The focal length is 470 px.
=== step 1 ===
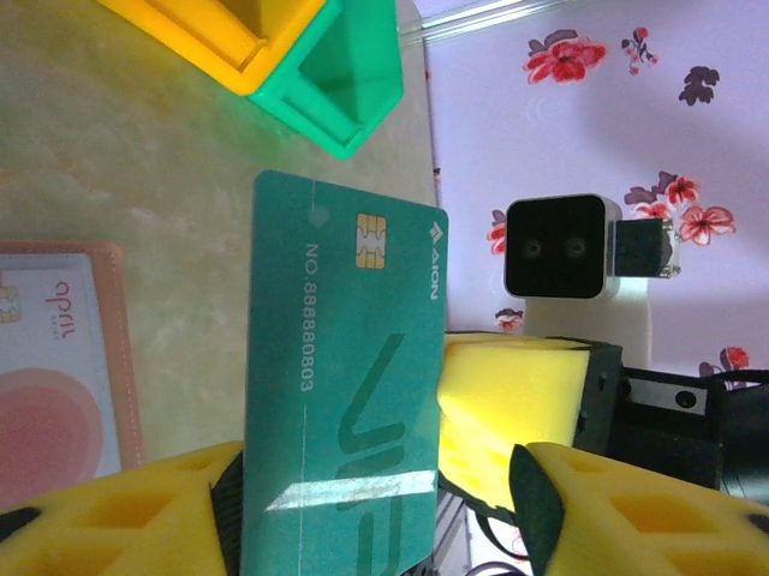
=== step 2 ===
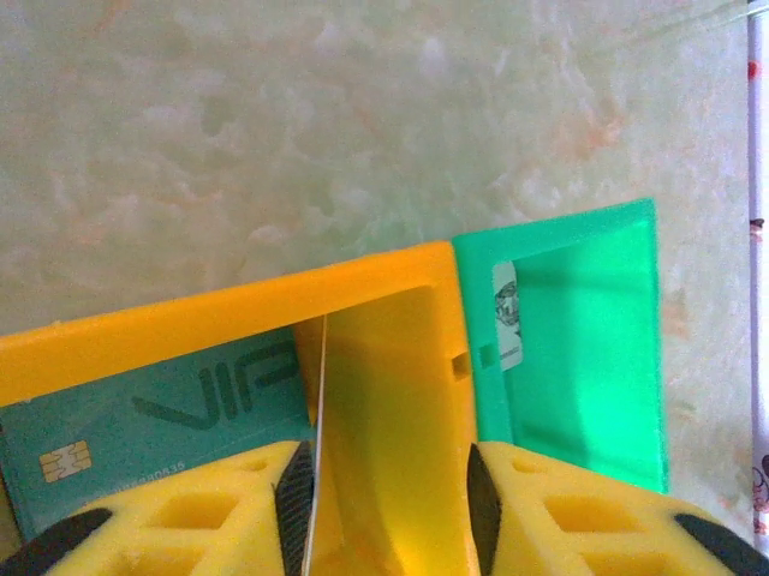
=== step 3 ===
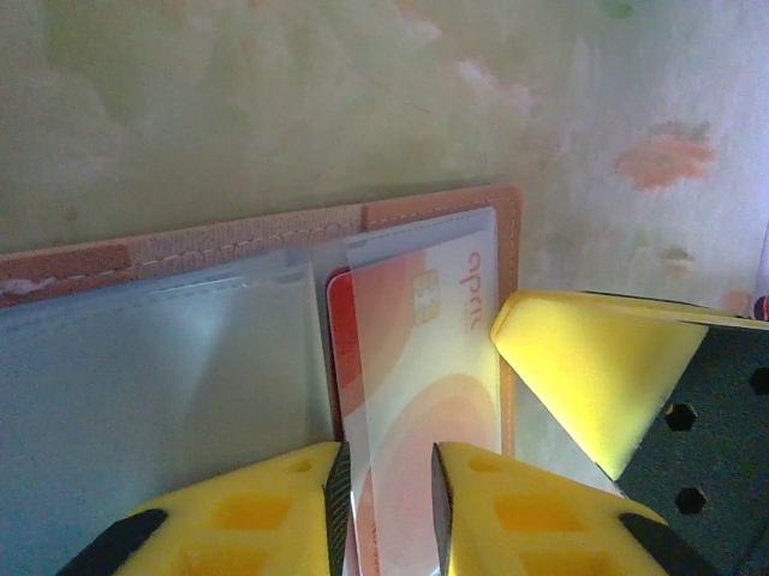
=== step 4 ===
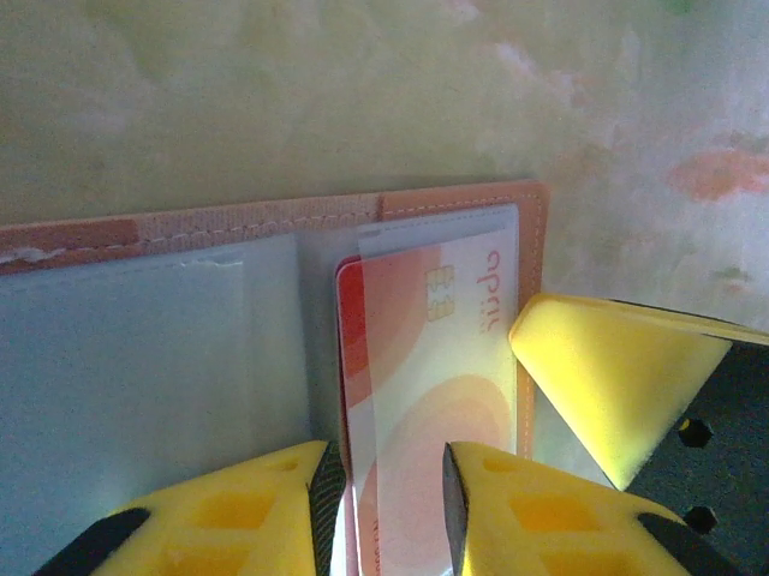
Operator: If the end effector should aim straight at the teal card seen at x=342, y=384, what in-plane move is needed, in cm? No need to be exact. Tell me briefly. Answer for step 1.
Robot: Roughly 1 cm left and 1 cm up.
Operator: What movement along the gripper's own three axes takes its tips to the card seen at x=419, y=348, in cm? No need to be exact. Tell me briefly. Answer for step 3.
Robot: 1 cm right, 1 cm up and 2 cm forward to get there.
